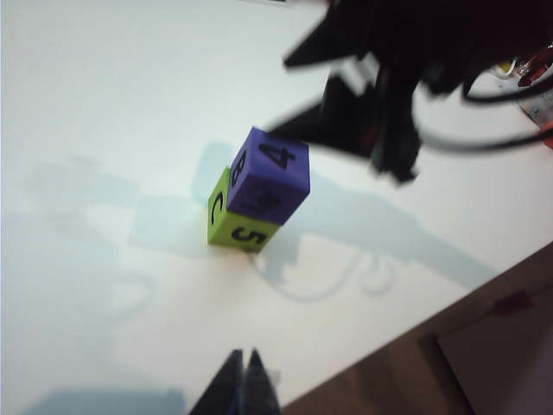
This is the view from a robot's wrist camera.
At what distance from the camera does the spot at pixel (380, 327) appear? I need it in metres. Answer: 0.375
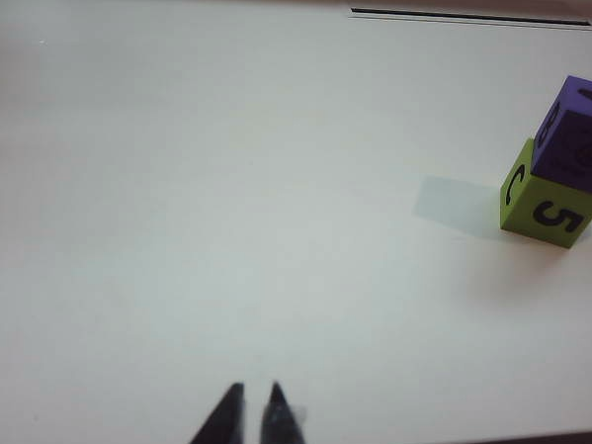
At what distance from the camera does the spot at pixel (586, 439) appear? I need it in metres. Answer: 0.224
